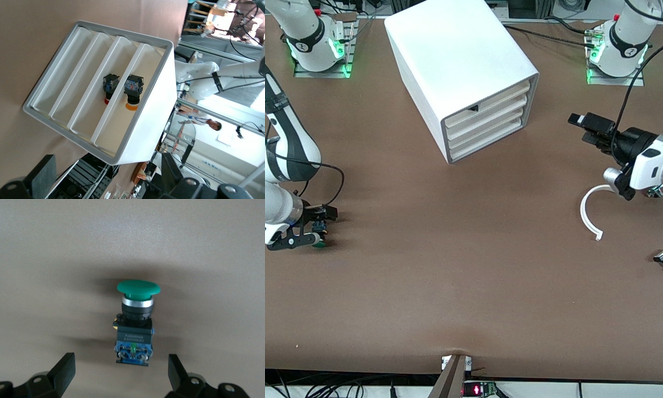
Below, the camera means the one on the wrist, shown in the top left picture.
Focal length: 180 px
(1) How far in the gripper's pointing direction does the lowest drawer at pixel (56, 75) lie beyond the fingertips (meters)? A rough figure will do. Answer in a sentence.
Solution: Counting only the direction the gripper points, the lowest drawer at pixel (56, 75) is ahead of the jaw tips by 0.33 m.
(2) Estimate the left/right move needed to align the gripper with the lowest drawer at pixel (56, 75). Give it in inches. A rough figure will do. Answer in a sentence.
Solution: I need to move sideways to line up with the lowest drawer at pixel (56, 75), and the move is 6 in left.
